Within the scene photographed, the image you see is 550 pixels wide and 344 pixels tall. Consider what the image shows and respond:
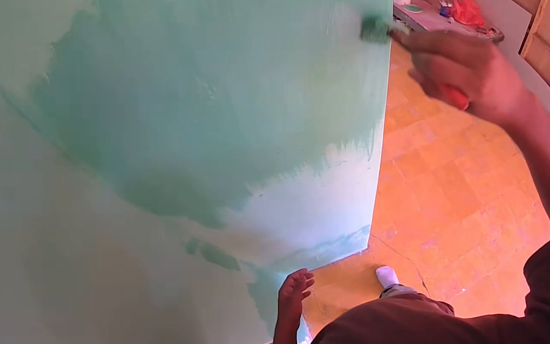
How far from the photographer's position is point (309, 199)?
25.13 inches

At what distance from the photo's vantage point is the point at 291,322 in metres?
0.484

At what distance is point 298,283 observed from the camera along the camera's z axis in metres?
0.529

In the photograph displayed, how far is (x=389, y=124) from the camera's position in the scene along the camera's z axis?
1781mm

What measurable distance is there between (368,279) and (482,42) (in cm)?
144.0

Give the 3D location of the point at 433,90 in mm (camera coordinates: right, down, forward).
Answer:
(139, -72, 193)

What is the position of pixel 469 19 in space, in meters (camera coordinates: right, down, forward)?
(1.669, -1.361, 1.541)

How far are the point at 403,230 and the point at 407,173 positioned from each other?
409 millimetres

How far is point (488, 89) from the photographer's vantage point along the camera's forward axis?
0.148m

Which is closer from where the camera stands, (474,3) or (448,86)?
(448,86)

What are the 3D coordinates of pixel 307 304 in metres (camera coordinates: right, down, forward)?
(0.153, 0.746, 1.335)

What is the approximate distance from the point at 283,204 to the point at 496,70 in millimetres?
526

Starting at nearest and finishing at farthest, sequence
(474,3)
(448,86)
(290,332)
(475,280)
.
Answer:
(448,86) < (290,332) < (475,280) < (474,3)

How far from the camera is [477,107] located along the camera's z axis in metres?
0.172

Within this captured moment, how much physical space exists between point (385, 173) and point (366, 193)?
104.1 cm

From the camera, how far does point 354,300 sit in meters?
1.288

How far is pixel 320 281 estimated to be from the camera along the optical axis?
138.3cm

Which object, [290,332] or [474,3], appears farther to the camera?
[474,3]

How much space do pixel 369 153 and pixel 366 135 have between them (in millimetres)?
68

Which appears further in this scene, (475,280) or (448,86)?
(475,280)

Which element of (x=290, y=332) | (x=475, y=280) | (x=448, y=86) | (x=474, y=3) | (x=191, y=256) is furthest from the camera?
(x=474, y=3)

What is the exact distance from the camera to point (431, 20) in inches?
69.17

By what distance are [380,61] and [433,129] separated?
167.1cm
